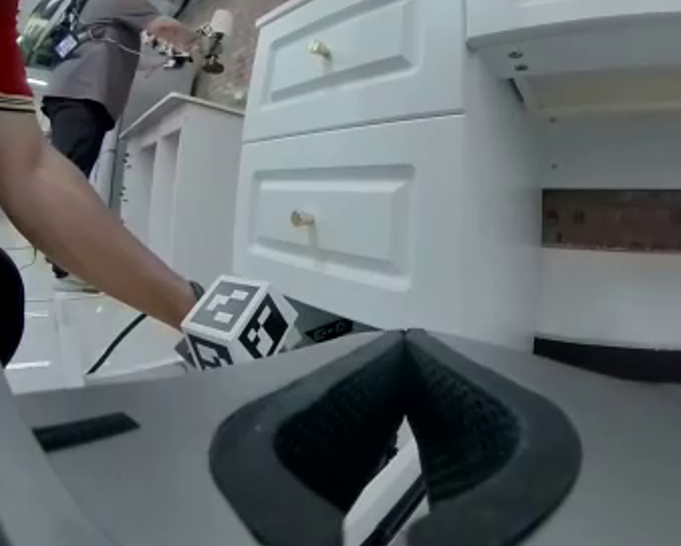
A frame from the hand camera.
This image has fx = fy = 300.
What is the depth value of the spot at pixel <530, 23>? A rough figure will do. Reply in plain English. -> Roughly 168 mm.
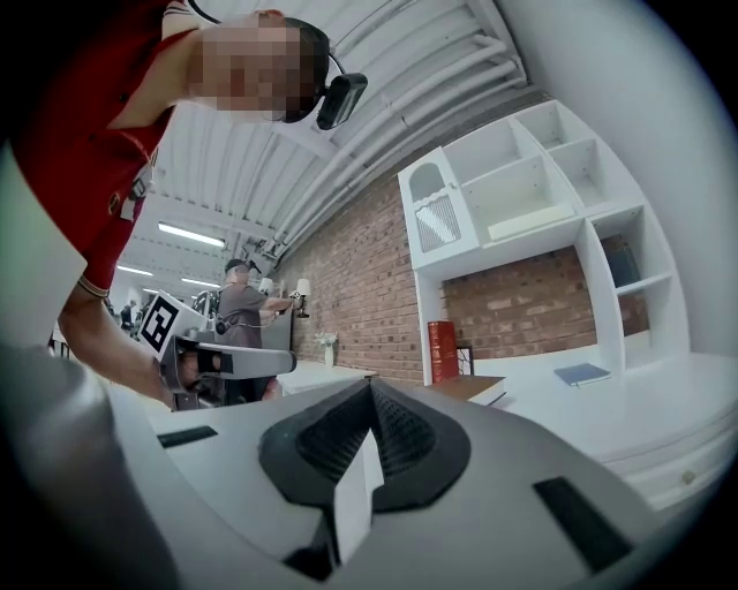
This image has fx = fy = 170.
What is the depth value of the spot at pixel <419, 349>? A rough figure will do. Reply in plain English. -> Roughly 1020 mm.
